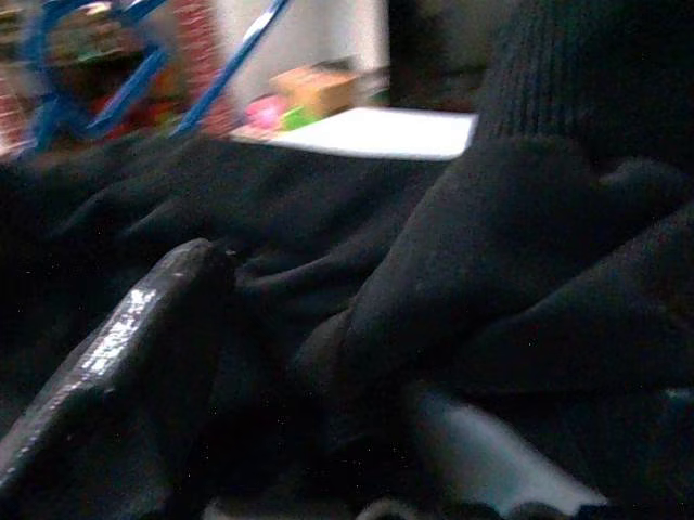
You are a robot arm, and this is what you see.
**Question:** please estimate depth for point (x=470, y=490)
Roughly is fine.
**Answer:** 7 centimeters

**Question:** Is point (x=569, y=313) more than 13 centimeters from where the picture was taken? Answer yes or no.
**Answer:** no

**Question:** Can you tell if point (x=129, y=451) is more than 9 centimeters away from the camera? Answer yes or no.
**Answer:** no

